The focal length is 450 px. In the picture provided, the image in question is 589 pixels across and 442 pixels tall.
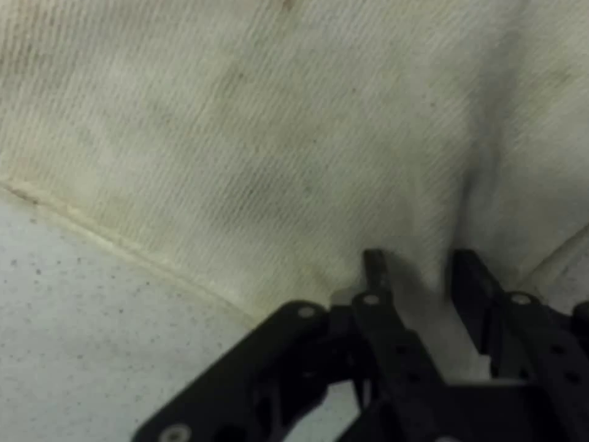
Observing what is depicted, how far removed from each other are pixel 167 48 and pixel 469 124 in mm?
102

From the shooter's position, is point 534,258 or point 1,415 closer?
point 534,258

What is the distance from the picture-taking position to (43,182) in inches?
6.93

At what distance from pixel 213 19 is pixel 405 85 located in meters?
0.06

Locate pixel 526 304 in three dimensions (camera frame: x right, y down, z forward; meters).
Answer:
(0.064, 0.023, 0.119)

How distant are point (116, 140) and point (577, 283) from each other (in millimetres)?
183

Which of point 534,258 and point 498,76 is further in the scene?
point 534,258

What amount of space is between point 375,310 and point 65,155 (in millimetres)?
125

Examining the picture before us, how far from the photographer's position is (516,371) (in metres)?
0.10

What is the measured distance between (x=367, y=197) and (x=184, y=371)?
0.398 feet

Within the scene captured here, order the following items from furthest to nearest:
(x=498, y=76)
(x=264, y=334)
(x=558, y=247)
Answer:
(x=558, y=247), (x=498, y=76), (x=264, y=334)

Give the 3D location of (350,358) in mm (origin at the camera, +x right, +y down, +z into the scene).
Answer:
(15, 37, 121)

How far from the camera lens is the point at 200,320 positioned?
7.88 inches

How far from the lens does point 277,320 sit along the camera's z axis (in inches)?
4.59

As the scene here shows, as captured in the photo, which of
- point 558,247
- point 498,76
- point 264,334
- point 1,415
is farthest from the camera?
point 1,415

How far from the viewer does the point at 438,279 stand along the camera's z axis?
170 millimetres

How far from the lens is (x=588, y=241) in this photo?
0.16 metres

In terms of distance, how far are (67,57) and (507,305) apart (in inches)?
6.17

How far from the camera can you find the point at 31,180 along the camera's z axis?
0.579 feet

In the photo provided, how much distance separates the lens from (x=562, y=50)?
5.41 inches

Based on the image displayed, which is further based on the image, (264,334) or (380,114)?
(380,114)

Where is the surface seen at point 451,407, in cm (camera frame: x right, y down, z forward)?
(2.7, 3.2, 7.6)

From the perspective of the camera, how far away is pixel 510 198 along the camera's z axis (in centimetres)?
15.8
